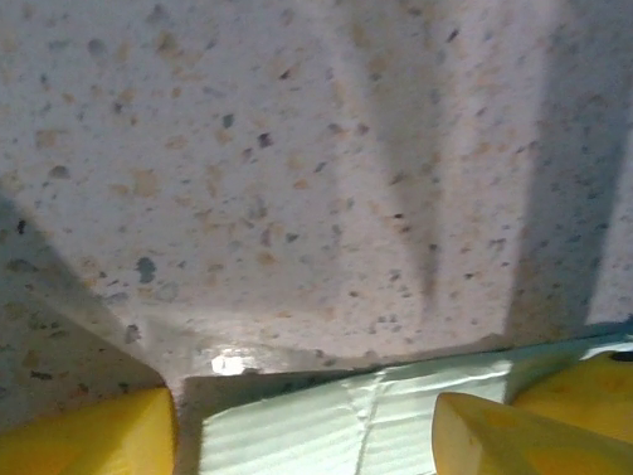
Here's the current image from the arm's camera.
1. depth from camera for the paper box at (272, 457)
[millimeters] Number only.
109
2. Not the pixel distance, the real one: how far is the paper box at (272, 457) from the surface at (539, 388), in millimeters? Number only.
88
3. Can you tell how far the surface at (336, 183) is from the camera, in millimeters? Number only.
96
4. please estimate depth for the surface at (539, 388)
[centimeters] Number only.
15.1
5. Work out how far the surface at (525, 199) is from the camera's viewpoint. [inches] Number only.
5.0
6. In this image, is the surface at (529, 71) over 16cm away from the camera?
No.
